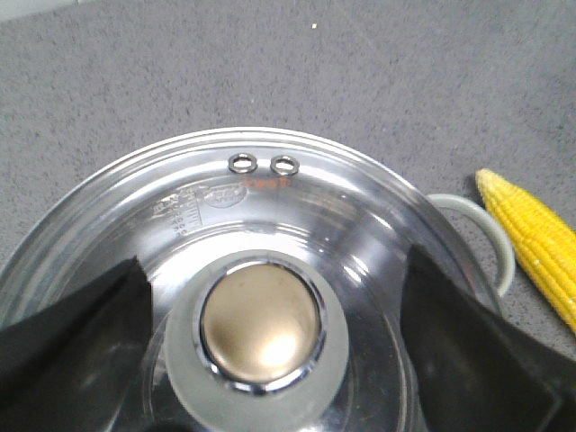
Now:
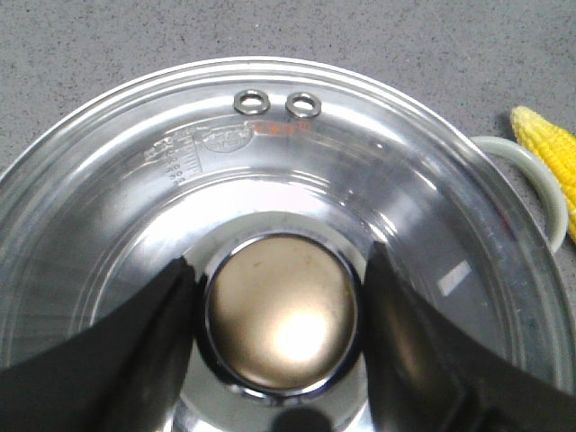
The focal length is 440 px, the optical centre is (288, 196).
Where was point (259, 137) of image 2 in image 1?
[251, 194]
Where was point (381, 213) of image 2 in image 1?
[354, 256]
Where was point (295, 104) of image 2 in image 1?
[278, 165]
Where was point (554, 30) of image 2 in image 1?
[514, 103]
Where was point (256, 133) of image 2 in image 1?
[248, 191]
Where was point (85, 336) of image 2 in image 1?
on the gripper
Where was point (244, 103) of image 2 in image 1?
[236, 164]
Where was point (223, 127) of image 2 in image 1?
[221, 185]
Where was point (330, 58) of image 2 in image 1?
[316, 128]
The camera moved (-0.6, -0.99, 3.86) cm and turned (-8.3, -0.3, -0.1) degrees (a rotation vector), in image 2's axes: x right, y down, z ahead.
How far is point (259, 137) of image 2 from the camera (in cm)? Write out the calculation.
Match in image 1: (251, 194)
Lens distortion: small
With the camera's turn undone = (251, 194) rotated by (8.3, 0.3, 0.1) degrees = (253, 130)
Disparity in y = 130 - 137 = -7 px, too small to triangulate
Estimated depth: about 21.9 cm
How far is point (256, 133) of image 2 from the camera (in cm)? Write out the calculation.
Match in image 1: (248, 191)
Lens distortion: small
With the camera's turn undone = (248, 191) rotated by (8.3, 0.3, 0.1) degrees = (250, 127)
Disparity in x = 250 - 256 = -6 px, too small to triangulate
Estimated depth: about 21.7 cm
